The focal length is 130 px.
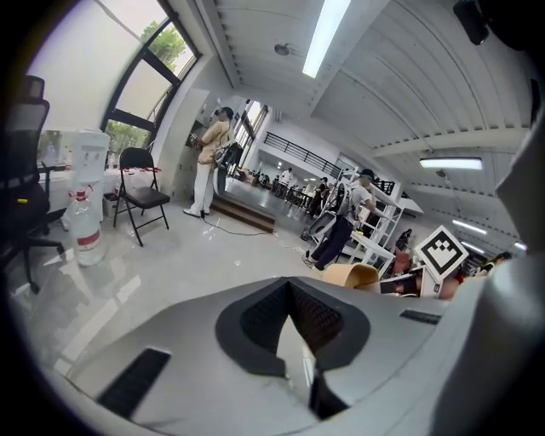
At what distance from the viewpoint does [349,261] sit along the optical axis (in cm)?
224.2

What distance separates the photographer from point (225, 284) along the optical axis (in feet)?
3.17

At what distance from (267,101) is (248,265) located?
318.8cm

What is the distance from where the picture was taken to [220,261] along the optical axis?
119.9cm

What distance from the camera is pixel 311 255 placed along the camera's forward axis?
2.05 m

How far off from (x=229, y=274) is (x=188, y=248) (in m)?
0.51

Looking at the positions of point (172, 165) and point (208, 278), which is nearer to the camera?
point (208, 278)

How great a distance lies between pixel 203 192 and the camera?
1678 mm

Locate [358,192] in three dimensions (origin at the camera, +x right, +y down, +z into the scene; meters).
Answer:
(1.069, -0.290, 1.606)

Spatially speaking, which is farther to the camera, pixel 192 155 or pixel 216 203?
pixel 216 203

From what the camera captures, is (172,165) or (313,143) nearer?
(172,165)

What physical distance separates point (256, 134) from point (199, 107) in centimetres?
288.6

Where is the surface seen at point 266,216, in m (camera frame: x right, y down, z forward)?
(-0.283, 0.060, 2.708)

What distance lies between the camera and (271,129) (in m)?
3.74

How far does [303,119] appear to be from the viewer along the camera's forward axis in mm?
2458

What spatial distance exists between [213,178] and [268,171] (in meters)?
2.82

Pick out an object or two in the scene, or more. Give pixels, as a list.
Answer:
- container [351, 275]

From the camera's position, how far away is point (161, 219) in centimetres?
124.7
